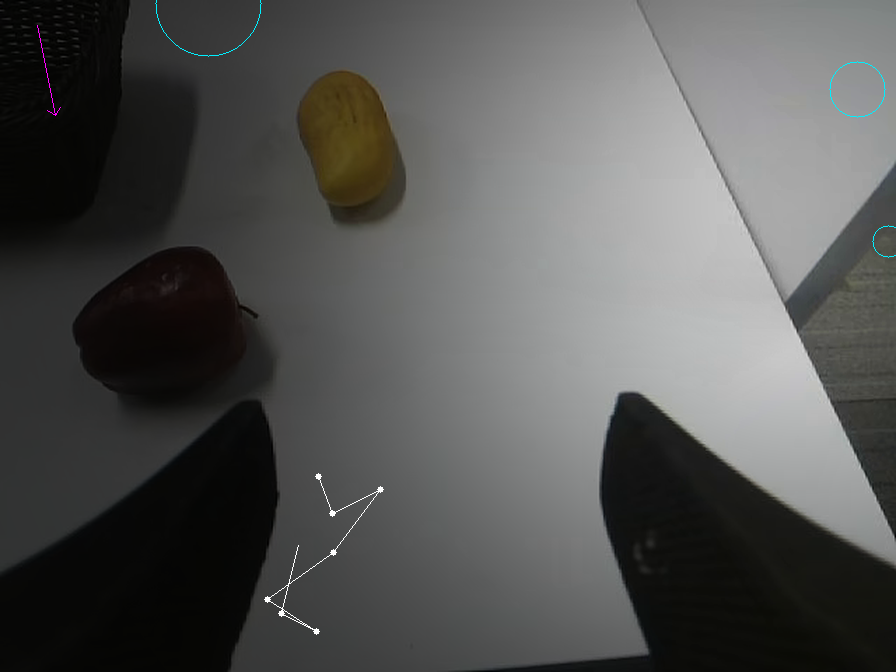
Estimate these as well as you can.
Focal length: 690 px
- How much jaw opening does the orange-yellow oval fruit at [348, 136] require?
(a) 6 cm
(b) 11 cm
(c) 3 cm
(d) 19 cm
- a
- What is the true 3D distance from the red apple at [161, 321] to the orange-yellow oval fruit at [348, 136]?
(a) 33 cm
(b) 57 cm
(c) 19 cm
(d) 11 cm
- c
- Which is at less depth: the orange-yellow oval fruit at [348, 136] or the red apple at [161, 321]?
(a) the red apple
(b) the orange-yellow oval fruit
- a
